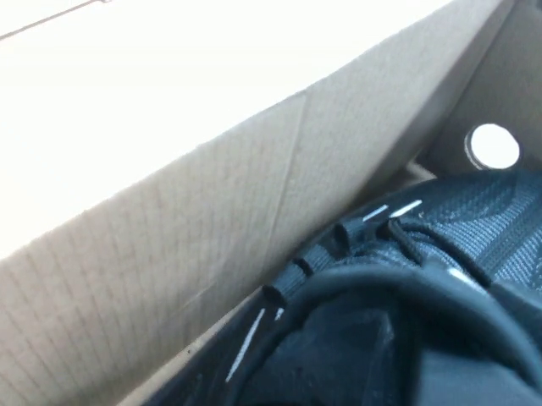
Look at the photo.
Operator: Depth of point (145,324) minus depth of point (18,381)?
Robot: 3.4 cm
Operator: What's the range from the camera to point (74,196)?
Robot: 10.4 cm
Operator: How much distance lies between point (18,381) and point (74,196), point to point?
Robot: 5.4 cm
Operator: Checking: how far is point (31,228) from my camera right now?
Robot: 9.9 cm
Operator: Please verify whether the lens is less than 30 cm from point (246,165).
Robot: Yes
